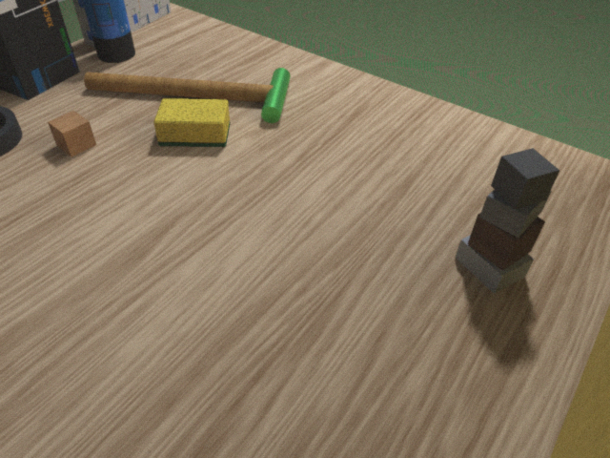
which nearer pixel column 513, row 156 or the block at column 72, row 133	pixel column 513, row 156
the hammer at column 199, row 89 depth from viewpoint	733 millimetres
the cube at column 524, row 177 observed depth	423 millimetres
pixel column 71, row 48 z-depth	769 millimetres
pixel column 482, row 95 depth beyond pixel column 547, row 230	1922 millimetres
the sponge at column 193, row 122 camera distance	640 millimetres
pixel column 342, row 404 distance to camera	419 millimetres
